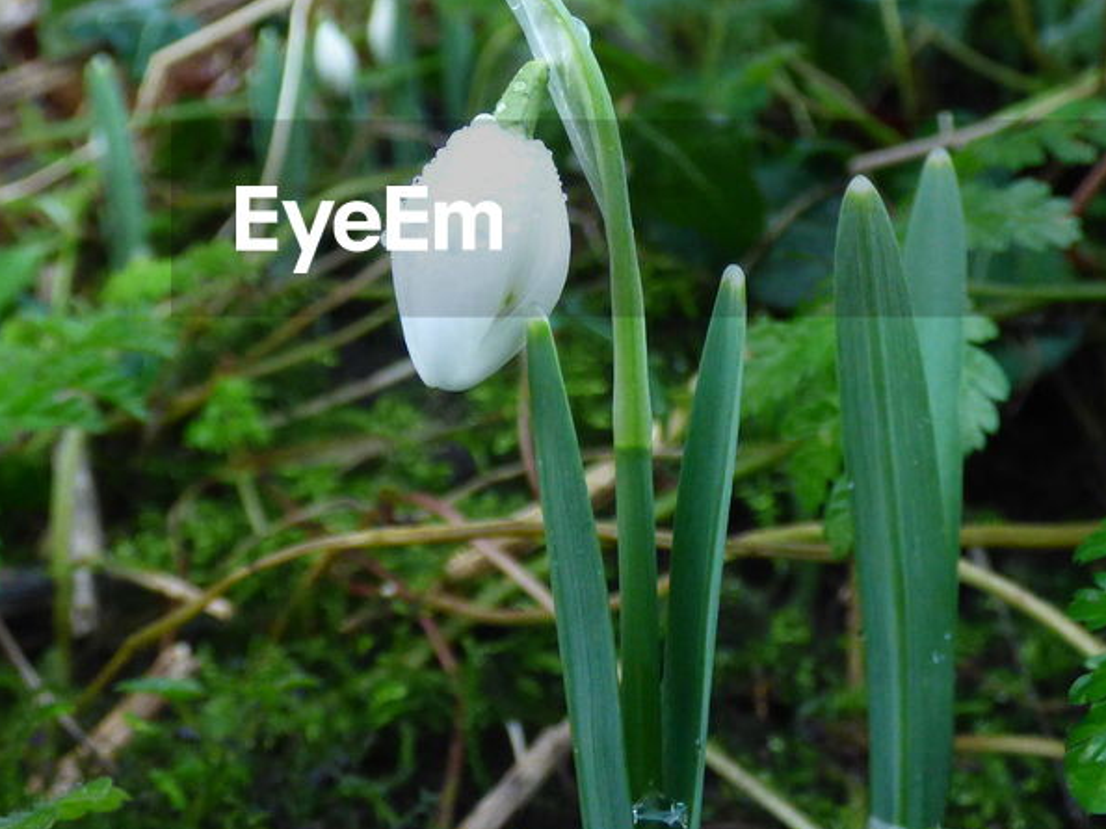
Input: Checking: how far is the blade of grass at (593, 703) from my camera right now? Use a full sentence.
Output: The z-distance from the camera to the blade of grass at (593, 703) is 130 mm.
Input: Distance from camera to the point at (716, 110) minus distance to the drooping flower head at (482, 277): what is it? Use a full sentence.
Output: From the viewpoint, the point at (716, 110) is farther than the drooping flower head at (482, 277) by approximately 142 mm.
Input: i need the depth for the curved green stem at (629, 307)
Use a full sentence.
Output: The estimated depth of the curved green stem at (629, 307) from the camera is 128 mm.
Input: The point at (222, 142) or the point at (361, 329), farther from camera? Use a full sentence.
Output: Comparing the point at (222, 142) with the point at (361, 329), the object at greater depth is the point at (222, 142).
